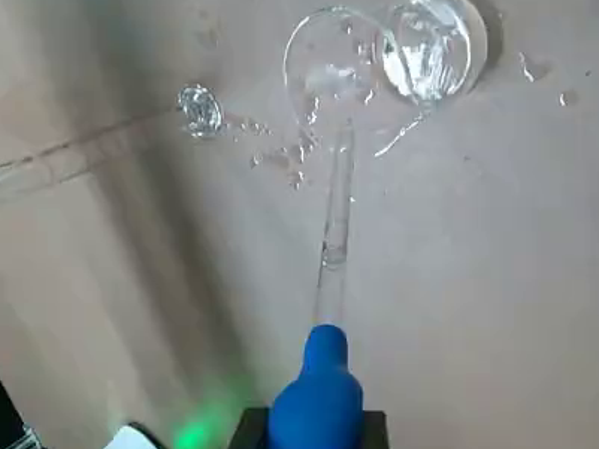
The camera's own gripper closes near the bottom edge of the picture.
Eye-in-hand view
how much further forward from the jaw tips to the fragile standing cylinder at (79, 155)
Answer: Roughly 349 mm
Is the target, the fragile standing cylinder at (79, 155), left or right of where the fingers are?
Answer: Left
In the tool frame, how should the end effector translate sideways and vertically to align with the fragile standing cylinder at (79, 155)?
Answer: 223 mm left; 82 mm up
